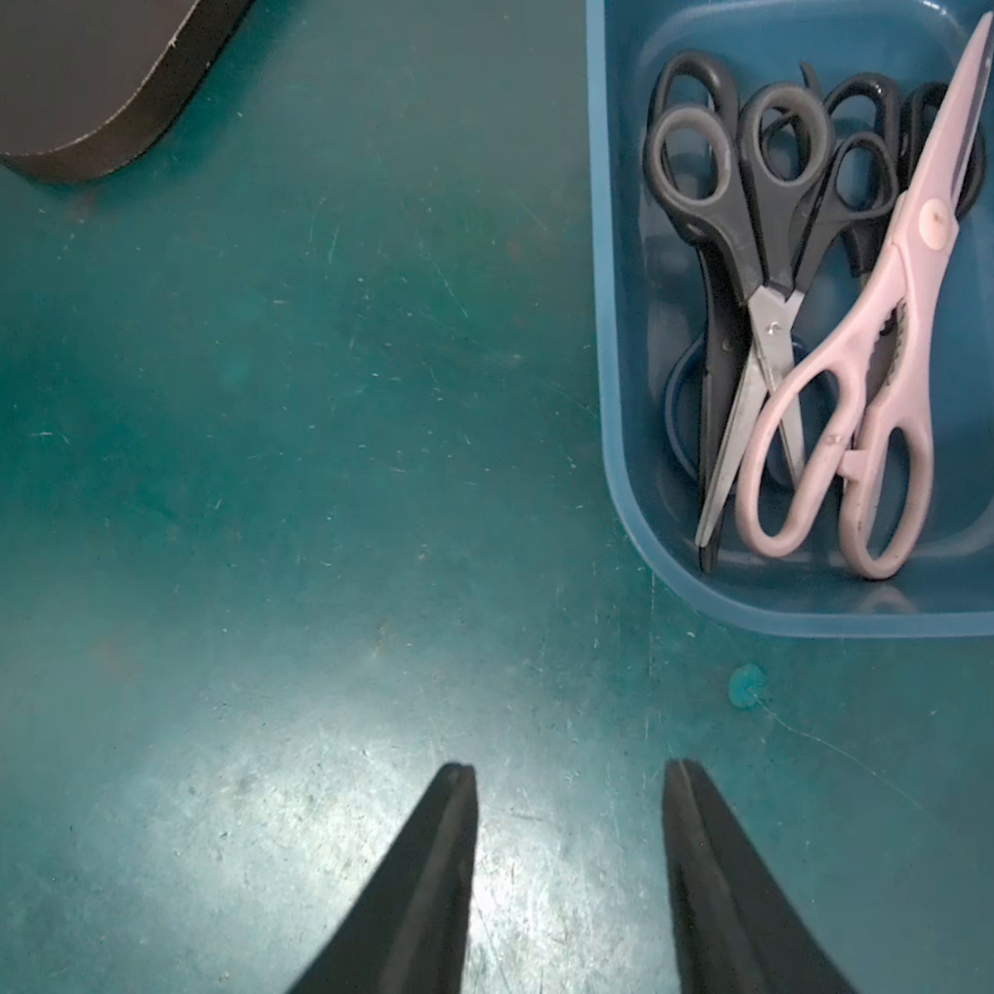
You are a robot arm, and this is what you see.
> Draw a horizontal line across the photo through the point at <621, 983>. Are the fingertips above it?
Yes.
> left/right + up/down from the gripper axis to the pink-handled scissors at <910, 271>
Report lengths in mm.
You'd move 124 mm right and 65 mm up.
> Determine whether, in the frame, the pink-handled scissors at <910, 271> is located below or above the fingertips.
In the frame, the pink-handled scissors at <910, 271> is above the fingertips.
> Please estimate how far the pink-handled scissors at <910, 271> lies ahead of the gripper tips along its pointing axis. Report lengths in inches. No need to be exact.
6 in from the fingertips.
